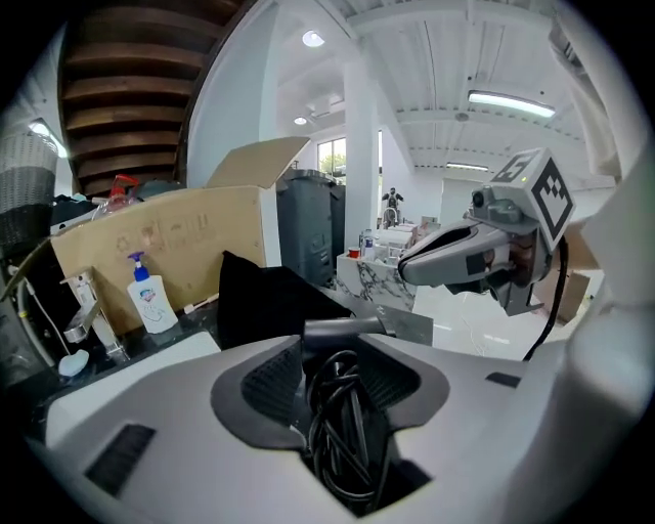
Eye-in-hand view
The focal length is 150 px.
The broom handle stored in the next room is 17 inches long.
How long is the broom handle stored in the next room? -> The broom handle is 17 inches long.
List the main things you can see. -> Cardboard box, pump bottle, black cloth, coiled black cable, robotic gripper, wooden stairs, grey bins
Quick one: depth of the spot at (444, 296)? Tell me briefly. -> I'd estimate 189.0 centimeters.
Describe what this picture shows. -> A fisheye view of a bright white room shows a cardboard box, a pump bottle and a black cloth near a grey and white surface with coiled black cables, with a robotic gripper on the right.
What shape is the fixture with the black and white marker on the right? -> It is shaped like a cube.
